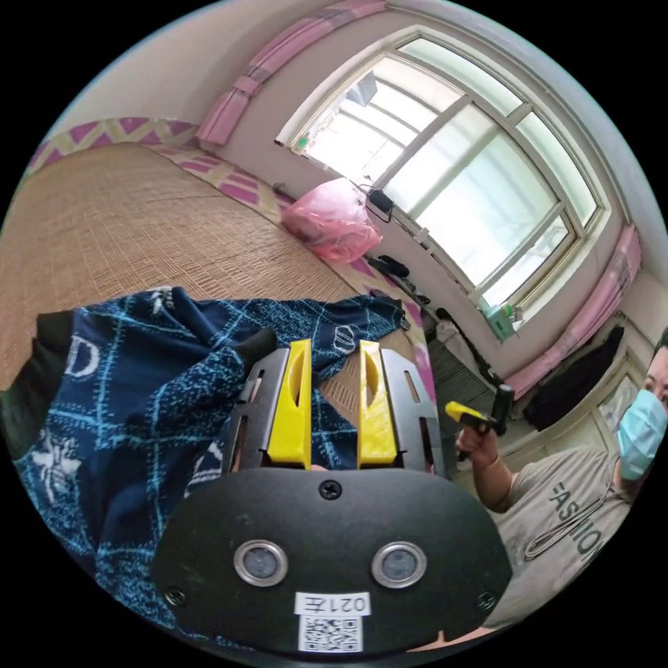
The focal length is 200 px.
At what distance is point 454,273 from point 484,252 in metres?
0.405

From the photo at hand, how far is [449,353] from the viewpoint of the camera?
61.99 inches

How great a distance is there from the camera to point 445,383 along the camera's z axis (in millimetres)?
1699

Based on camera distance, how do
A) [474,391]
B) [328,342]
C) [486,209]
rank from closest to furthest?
1. [328,342]
2. [486,209]
3. [474,391]

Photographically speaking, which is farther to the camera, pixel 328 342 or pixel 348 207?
pixel 348 207

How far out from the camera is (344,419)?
30.5 cm

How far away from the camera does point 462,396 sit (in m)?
1.734

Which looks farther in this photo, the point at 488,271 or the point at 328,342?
the point at 488,271

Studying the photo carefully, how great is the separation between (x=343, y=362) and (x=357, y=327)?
0.160 meters

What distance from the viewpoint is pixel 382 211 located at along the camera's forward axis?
1329 millimetres

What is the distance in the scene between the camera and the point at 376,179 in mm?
1356

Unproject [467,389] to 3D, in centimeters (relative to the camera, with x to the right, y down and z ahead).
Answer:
(129.5, 48.8, 169.2)

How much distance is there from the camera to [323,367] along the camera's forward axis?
14.08 inches

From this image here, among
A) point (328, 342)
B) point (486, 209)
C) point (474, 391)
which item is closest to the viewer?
point (328, 342)

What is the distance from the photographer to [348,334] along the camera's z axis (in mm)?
478

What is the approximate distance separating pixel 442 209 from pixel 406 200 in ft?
1.127

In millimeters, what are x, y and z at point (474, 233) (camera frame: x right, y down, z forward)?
(1239, -981, 1378)

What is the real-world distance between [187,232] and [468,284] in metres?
2.012

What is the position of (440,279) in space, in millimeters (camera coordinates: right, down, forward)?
(867, -526, 1503)

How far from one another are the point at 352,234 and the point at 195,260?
28.98 inches

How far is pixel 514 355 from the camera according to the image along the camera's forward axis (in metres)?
1.581

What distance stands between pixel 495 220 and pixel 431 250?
0.772 metres

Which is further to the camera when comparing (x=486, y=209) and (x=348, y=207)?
(x=486, y=209)
